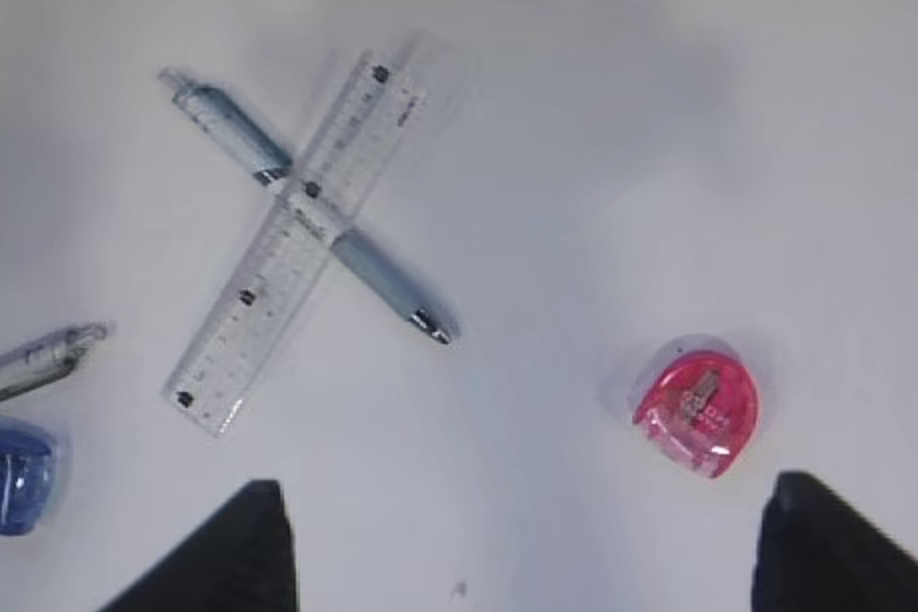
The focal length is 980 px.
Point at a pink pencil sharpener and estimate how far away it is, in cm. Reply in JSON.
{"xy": [697, 407], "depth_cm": 33.7}
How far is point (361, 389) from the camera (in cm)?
37.3
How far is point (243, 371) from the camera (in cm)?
38.0
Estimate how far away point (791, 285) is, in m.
0.34
